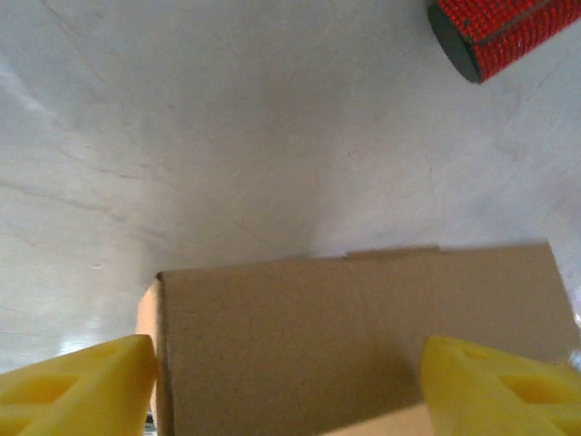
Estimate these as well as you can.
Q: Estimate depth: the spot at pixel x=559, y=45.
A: Roughly 181 millimetres
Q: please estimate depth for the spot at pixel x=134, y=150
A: Roughly 161 millimetres
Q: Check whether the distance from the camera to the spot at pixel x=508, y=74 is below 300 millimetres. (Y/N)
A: Y
